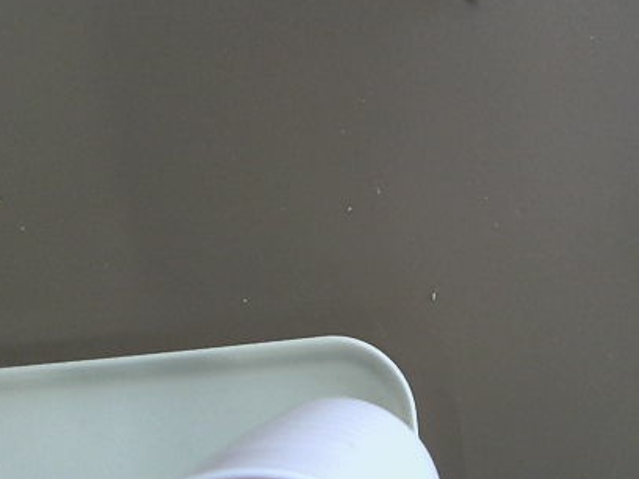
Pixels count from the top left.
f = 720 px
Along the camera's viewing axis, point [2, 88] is 35.6 cm out.
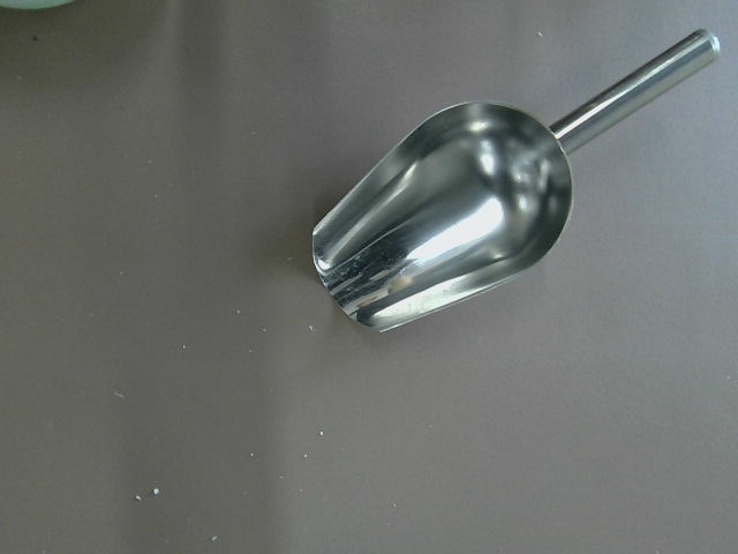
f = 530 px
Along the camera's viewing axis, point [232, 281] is 31.4 cm out.
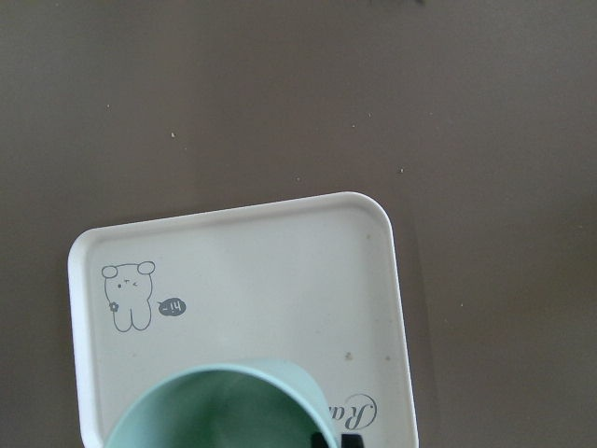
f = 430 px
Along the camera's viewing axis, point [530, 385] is 30.5 cm out.
